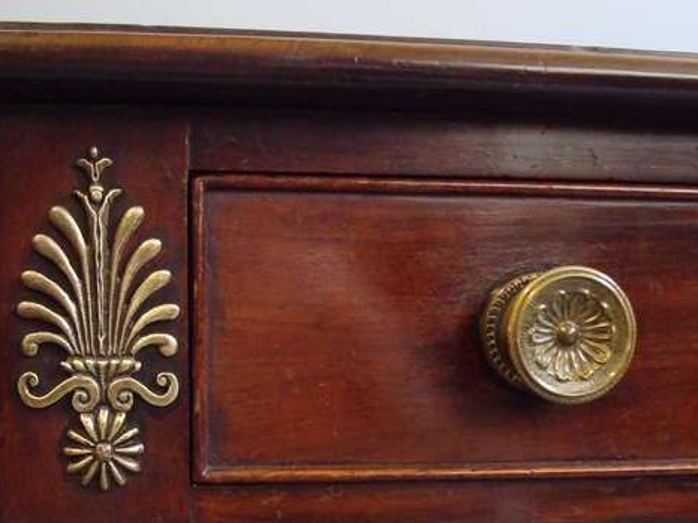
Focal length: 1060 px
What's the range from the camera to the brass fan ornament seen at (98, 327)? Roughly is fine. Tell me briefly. Estimated at 28 centimetres.
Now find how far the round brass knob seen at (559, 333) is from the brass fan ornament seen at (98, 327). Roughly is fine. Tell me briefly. Close to 12 centimetres.
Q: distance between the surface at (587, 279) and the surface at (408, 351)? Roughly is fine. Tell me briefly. I get 5 centimetres.
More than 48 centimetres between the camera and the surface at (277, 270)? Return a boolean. false
